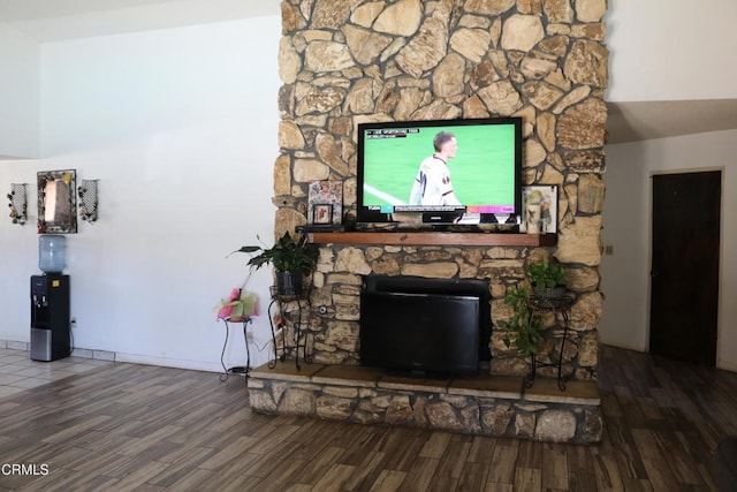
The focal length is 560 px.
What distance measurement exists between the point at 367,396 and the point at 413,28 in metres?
2.62

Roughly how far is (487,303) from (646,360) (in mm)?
2781

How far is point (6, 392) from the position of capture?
4.44 metres

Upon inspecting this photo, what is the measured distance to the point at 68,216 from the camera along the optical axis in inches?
222

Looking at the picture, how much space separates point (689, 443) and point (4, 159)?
665 cm

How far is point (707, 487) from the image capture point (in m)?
2.86

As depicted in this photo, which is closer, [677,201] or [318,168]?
[318,168]

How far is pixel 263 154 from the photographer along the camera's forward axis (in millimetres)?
4820

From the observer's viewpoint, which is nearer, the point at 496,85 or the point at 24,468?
the point at 24,468

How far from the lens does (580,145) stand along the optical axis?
376cm

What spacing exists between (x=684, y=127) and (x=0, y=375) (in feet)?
21.4

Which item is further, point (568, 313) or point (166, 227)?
point (166, 227)

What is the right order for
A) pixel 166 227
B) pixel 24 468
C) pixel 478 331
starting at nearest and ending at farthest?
pixel 24 468 < pixel 478 331 < pixel 166 227

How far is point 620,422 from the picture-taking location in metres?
3.84

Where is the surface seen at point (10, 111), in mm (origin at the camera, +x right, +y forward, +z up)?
(-3456, 5398, 1302)

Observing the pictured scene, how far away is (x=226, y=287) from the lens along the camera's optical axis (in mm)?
5012

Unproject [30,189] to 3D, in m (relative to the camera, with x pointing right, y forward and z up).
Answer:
(-3.60, 5.95, 0.60)

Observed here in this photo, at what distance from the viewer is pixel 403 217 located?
4043 mm

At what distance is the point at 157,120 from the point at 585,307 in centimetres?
404

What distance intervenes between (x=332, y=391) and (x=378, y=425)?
1.27 ft

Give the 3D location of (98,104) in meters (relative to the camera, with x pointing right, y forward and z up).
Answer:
(-2.64, 5.46, 1.38)

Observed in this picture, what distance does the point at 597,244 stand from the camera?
3.73m

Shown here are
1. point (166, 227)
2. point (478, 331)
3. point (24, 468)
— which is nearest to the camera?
point (24, 468)
